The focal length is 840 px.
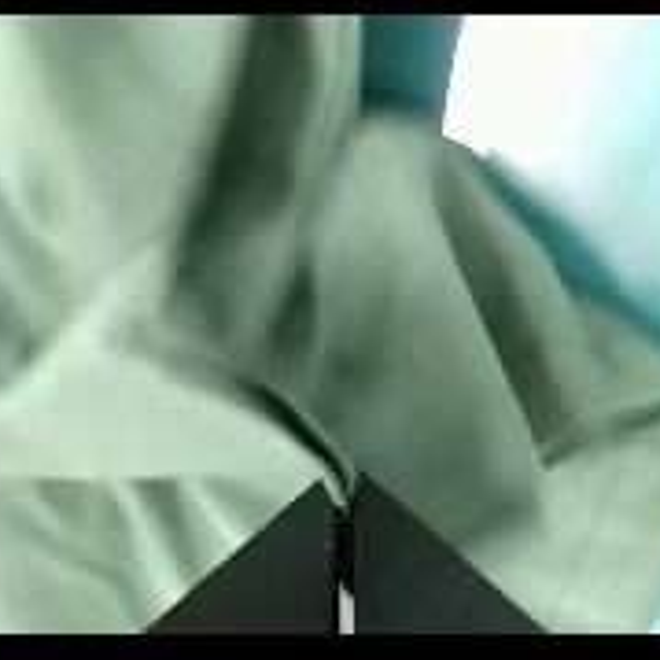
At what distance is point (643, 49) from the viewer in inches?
8.52

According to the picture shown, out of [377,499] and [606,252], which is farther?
[606,252]

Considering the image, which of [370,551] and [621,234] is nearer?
[370,551]

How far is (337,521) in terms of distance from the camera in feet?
0.478

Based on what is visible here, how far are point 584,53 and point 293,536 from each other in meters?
0.153

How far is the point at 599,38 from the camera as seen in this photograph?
21.9 centimetres

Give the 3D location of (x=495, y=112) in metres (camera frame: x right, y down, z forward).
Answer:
(0.044, -0.058, 0.230)

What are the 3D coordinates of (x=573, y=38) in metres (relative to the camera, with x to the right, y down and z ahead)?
(0.062, -0.074, 0.222)

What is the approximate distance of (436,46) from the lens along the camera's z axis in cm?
22.9

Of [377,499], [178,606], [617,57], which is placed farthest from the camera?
[617,57]

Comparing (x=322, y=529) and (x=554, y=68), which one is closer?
(x=322, y=529)

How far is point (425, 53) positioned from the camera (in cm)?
22.9

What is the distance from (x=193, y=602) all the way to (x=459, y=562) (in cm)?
3.9

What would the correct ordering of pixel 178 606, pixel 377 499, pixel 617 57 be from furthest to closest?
pixel 617 57 > pixel 377 499 > pixel 178 606

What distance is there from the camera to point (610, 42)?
219 millimetres

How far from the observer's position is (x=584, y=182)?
0.228 metres

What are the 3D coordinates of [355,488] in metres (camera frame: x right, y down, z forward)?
(0.005, 0.030, 0.156)

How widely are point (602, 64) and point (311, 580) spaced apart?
16.1 cm

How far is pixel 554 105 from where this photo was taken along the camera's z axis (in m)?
0.226

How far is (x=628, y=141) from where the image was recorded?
223 millimetres

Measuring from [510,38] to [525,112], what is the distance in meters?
0.019

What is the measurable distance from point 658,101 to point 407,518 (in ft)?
0.448

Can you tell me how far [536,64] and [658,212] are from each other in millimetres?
50
